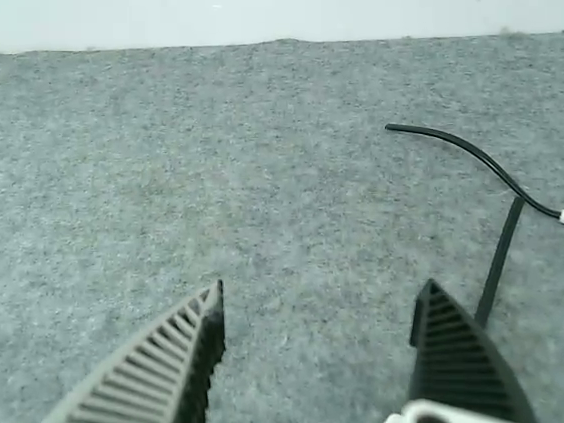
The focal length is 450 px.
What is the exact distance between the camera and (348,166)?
29.4 cm

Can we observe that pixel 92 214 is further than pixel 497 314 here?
Yes

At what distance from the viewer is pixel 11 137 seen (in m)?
0.343

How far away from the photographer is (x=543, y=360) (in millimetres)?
207

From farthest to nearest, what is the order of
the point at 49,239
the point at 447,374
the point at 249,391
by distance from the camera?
the point at 49,239
the point at 249,391
the point at 447,374

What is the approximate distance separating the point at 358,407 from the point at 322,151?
165mm

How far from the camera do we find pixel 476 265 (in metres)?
0.240

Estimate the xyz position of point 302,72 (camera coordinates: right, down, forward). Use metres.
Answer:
(0.016, -0.112, 0.364)

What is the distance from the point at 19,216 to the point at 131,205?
2.91 inches

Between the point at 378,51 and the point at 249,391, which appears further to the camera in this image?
the point at 378,51

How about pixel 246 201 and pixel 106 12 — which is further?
pixel 106 12

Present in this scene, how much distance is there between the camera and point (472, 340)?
9.5cm

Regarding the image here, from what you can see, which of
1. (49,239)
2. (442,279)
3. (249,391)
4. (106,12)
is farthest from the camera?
(106,12)

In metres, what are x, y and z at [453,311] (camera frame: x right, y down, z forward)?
(0.040, 0.023, 0.105)

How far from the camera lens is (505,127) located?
12.01 inches

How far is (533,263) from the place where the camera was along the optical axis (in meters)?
0.239

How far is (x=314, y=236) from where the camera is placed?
26.1cm

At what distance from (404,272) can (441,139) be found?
0.359ft

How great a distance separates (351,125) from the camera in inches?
12.56

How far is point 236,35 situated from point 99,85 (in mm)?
137

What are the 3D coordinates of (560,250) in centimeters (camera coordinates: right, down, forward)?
(14.7, 2.1, 24.2)

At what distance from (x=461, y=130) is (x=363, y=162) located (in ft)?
0.234
